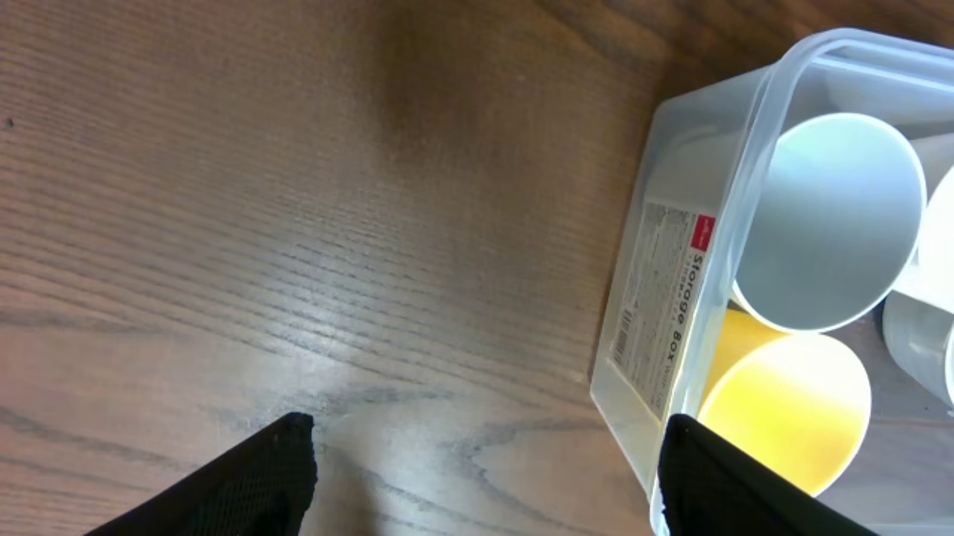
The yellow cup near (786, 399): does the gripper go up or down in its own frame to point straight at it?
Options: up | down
down
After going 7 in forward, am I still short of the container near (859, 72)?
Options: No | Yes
No
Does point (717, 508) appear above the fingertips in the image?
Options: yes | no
no
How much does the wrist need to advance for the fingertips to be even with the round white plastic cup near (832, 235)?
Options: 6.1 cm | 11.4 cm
11.4 cm
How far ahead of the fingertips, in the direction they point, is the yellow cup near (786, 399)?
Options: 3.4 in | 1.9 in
3.4 in
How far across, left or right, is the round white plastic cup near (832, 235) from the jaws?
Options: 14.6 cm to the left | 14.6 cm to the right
14.6 cm to the right
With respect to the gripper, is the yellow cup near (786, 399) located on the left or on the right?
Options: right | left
right
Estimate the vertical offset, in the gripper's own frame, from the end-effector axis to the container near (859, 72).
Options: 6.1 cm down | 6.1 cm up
6.1 cm up
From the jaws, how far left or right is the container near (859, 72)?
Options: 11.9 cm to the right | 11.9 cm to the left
11.9 cm to the right
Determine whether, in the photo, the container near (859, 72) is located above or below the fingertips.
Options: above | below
above
